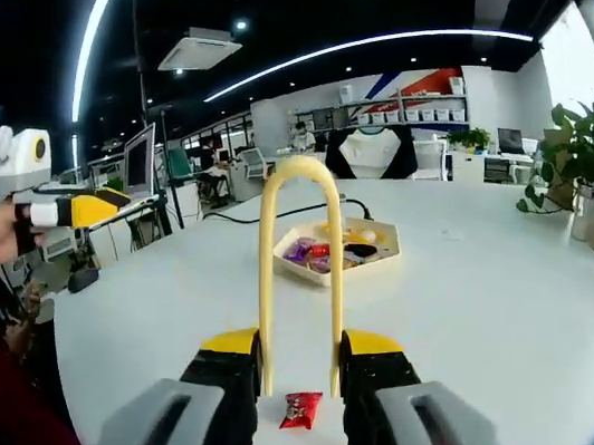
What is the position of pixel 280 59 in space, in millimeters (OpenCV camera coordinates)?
(-304, -2966, 3528)

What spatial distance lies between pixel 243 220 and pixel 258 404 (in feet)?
1.848

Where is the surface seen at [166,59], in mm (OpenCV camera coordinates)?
(-1755, -2195, 2231)

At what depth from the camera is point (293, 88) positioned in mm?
5093

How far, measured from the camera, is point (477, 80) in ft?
9.476

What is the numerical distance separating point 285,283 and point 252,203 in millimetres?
582

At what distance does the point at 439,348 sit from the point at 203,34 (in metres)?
3.346

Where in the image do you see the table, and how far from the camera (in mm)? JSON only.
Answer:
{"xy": [482, 316], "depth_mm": 188}

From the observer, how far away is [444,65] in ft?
10.706

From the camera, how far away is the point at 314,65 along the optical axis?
4.216 m

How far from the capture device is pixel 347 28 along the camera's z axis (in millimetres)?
2666

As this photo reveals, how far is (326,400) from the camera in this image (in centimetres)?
15.0

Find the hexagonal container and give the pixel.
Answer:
(343,251)

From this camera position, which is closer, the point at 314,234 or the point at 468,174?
the point at 314,234

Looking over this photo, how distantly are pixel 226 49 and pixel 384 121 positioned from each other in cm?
338.4

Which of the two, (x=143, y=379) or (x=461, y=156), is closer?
(x=143, y=379)

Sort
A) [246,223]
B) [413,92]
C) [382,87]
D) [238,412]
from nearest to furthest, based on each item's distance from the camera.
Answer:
1. [238,412]
2. [246,223]
3. [413,92]
4. [382,87]

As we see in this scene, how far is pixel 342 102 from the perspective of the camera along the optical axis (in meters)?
4.683

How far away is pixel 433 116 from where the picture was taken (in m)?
3.676

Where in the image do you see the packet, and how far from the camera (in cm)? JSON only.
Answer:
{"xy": [302, 409], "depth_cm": 13.2}
